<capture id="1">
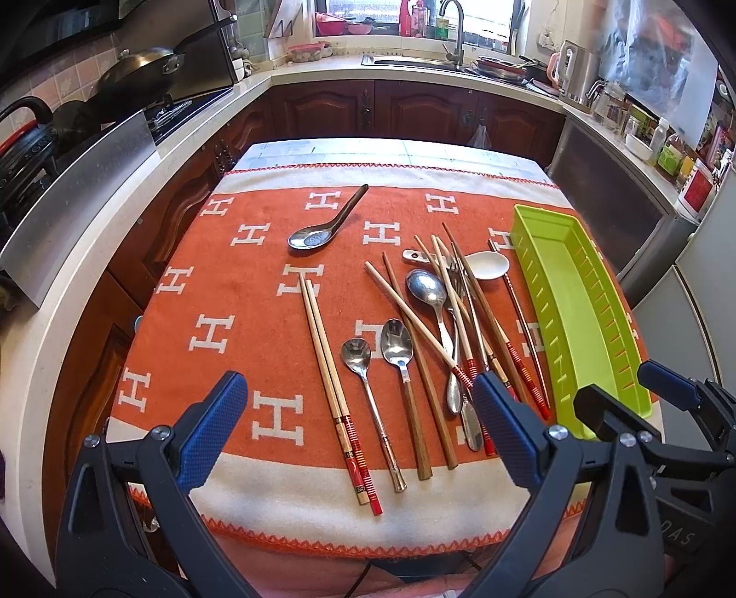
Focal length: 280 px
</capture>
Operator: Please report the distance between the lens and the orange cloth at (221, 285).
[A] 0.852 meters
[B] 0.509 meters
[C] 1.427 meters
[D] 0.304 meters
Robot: [D]
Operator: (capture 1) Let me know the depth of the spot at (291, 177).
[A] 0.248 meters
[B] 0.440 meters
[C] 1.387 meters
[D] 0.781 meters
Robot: [B]
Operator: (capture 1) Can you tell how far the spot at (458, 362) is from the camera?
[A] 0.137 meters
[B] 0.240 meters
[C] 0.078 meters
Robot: [B]
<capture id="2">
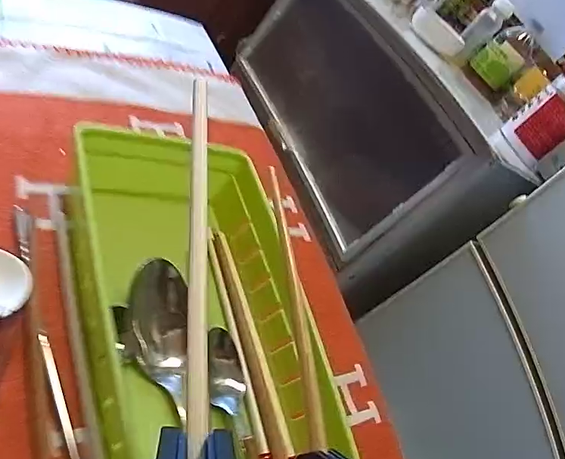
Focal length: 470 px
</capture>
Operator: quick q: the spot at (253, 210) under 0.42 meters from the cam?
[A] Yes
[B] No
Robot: [A]
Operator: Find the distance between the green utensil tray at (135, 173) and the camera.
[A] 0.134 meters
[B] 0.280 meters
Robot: [B]
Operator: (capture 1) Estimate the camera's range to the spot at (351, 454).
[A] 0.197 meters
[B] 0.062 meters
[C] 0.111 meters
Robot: [A]
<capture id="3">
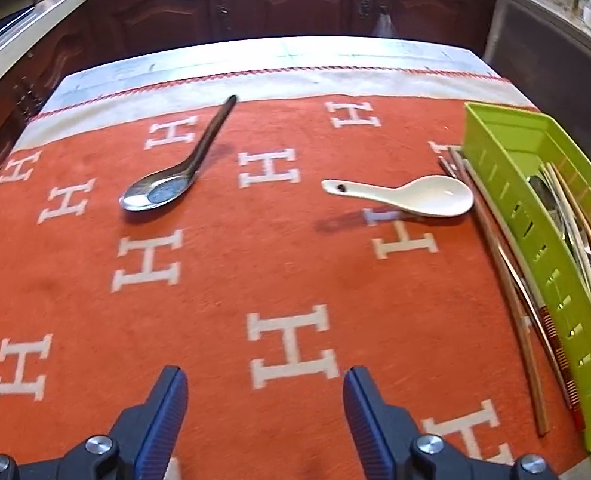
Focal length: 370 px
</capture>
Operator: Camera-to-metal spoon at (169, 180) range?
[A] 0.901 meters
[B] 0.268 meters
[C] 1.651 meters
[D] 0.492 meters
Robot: [B]
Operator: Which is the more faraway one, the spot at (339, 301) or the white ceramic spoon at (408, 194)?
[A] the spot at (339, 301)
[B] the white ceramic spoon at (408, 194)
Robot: [B]
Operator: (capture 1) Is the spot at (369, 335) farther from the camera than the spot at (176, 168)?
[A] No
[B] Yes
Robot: [A]
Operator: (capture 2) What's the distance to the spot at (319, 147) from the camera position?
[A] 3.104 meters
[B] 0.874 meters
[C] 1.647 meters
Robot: [B]
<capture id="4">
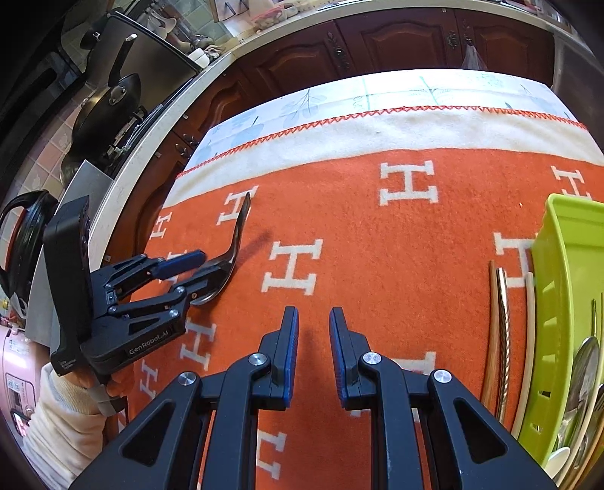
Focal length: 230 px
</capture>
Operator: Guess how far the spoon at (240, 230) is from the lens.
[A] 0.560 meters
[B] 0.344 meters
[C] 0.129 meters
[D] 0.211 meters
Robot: [D]
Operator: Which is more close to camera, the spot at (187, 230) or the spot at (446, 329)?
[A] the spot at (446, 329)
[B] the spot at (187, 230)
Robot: [A]
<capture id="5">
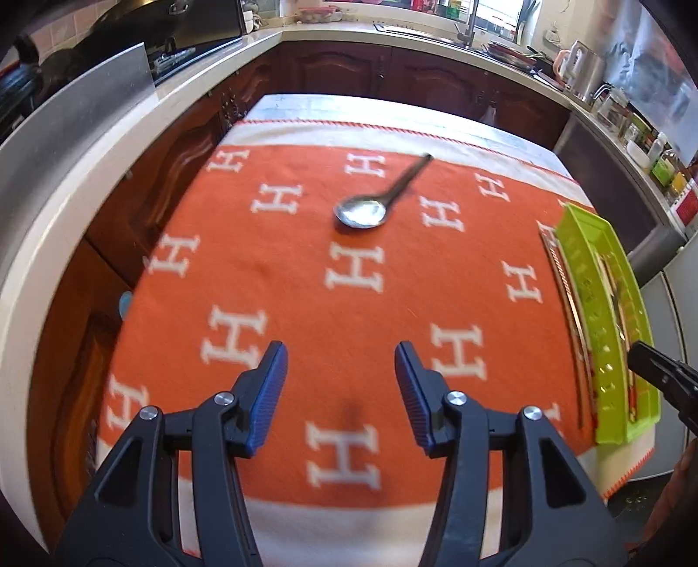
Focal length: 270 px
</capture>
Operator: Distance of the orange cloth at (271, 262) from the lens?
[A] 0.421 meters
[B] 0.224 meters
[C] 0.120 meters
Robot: [B]
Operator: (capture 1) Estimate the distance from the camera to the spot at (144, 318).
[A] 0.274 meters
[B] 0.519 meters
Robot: [A]
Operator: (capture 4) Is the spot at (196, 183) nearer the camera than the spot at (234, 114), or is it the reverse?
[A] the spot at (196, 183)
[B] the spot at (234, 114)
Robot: [A]
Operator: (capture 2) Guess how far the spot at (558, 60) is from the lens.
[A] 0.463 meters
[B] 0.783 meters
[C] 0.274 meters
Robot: [B]
